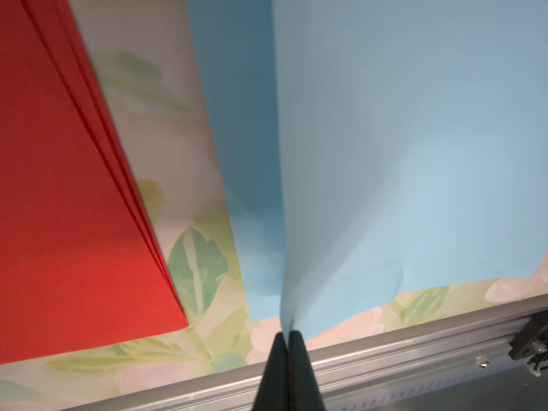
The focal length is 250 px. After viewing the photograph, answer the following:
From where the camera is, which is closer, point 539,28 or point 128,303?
point 539,28

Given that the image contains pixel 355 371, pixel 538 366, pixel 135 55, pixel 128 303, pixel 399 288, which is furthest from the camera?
pixel 538 366

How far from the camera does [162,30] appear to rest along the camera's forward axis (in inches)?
2.64

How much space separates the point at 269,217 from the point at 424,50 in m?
0.075

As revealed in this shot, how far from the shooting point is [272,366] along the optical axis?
0.249ft

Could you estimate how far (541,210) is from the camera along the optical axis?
0.123 m

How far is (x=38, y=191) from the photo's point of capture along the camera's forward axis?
8.6 cm

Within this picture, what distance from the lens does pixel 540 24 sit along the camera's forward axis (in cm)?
7.3

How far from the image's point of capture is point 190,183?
0.092 m

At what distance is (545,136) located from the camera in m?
0.095

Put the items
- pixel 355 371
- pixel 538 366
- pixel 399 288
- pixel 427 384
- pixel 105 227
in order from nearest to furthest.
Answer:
1. pixel 105 227
2. pixel 399 288
3. pixel 355 371
4. pixel 427 384
5. pixel 538 366

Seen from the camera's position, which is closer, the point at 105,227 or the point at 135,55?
the point at 135,55

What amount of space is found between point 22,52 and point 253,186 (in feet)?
0.221

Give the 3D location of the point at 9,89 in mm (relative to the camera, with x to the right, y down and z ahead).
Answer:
(-68, -28, 70)

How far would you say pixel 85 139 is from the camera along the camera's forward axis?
0.078 m

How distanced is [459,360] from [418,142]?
24.3 centimetres

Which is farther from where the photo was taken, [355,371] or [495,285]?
[355,371]

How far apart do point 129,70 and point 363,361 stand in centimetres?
22.5

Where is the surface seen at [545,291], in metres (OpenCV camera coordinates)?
(0.214, 0.064, 0.184)

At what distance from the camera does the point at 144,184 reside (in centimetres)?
9.0

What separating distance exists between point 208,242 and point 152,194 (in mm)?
28

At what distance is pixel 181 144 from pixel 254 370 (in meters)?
0.154

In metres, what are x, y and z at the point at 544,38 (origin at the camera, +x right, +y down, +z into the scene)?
(0.088, -0.051, 0.075)
